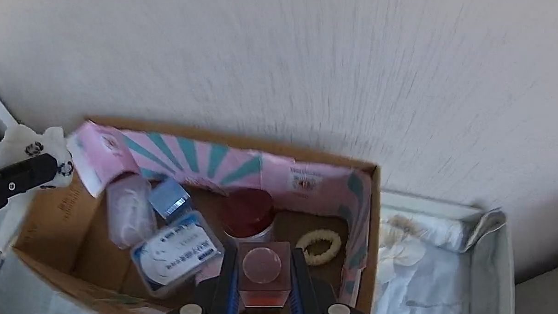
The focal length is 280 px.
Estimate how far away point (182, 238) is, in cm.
26.3
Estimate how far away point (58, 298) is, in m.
0.260
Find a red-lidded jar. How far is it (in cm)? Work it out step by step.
Position in the image: (247, 210)
Opposite edges: (219, 219), (273, 213)
Apparent size = √((273 - 219)² + (219 - 213)²) = 54 px
True size ≈ 5.1 cm
Distance from the camera = focal length × true size / apparent size = 280 × 5.1 / 54 = 26.4 cm
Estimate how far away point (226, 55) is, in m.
0.188
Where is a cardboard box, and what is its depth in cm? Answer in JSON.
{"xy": [62, 241], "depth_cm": 25.4}
